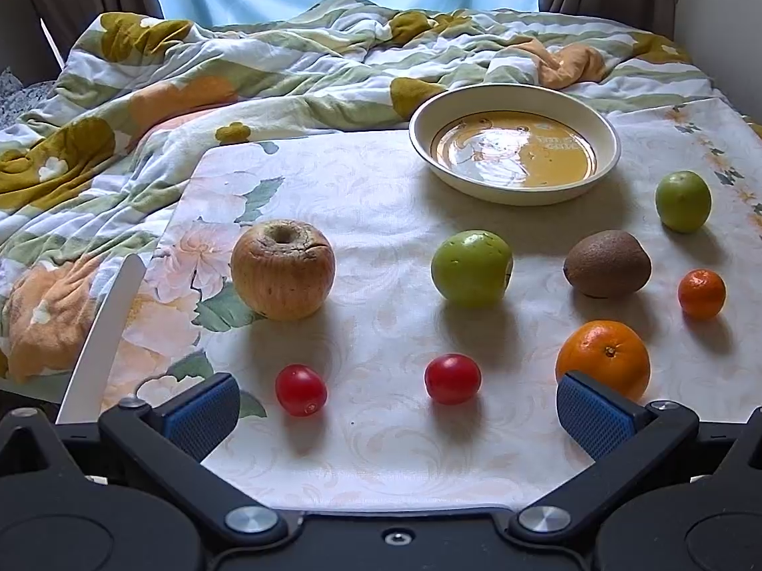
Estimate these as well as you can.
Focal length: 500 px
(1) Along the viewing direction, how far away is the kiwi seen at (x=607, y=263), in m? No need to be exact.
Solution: 0.32 m
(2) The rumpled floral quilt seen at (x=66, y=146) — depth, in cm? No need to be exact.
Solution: 86 cm
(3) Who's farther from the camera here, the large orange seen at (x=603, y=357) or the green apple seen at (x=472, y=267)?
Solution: the green apple
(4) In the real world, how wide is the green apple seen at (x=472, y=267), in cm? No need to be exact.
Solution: 5 cm
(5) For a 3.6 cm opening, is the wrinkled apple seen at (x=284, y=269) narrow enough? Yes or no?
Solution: no
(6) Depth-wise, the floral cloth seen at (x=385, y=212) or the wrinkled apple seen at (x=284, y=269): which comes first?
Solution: the wrinkled apple
